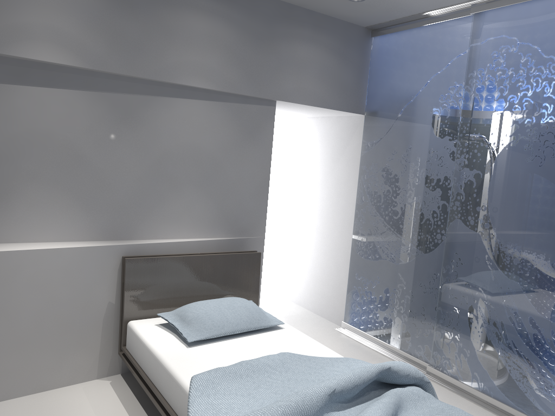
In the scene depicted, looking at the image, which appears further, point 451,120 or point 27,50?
point 451,120

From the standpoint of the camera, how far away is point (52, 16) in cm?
281

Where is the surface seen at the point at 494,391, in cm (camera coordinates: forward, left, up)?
(322, -146, -123)

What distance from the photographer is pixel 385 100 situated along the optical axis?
4119 mm

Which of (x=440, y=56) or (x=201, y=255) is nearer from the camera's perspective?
(x=201, y=255)

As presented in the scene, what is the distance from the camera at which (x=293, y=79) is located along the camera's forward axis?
12.6ft

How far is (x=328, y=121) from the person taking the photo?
4783mm

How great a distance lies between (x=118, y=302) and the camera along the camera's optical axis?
10.5 ft

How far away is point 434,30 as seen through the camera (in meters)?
3.70

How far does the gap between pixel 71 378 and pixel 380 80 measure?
10.8 ft

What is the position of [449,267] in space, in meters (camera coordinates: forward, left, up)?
(3.53, -1.26, -0.44)

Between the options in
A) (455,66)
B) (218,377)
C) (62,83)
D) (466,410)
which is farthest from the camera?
(455,66)

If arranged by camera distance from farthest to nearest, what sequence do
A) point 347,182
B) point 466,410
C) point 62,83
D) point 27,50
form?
1. point 347,182
2. point 466,410
3. point 62,83
4. point 27,50

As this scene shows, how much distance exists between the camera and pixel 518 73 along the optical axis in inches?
122

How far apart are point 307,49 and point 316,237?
190 cm

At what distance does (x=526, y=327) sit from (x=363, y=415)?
66.8 inches

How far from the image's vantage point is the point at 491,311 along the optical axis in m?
3.25

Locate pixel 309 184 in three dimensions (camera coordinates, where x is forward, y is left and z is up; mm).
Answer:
(5030, -332, 247)

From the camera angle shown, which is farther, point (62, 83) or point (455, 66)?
point (455, 66)

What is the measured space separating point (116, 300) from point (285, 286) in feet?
8.15

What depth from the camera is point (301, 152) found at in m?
5.16

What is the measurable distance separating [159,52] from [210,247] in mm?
1418

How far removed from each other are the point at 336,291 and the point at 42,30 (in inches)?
128
